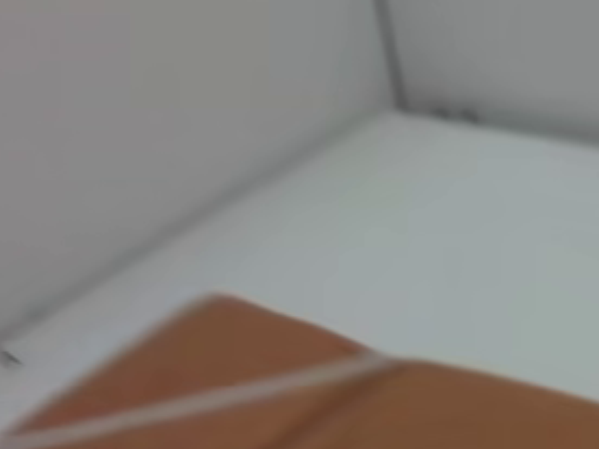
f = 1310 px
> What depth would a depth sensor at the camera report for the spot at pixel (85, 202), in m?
0.777 m
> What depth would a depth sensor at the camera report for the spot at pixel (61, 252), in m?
0.773 m
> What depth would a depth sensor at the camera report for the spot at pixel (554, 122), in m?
0.845 m
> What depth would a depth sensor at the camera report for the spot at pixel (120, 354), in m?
0.700 m
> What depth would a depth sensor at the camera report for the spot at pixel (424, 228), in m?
0.753 m
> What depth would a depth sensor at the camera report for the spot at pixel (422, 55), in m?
0.905 m
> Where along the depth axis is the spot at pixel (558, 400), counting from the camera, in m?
0.578 m
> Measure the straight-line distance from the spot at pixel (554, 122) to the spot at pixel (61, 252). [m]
0.323 m
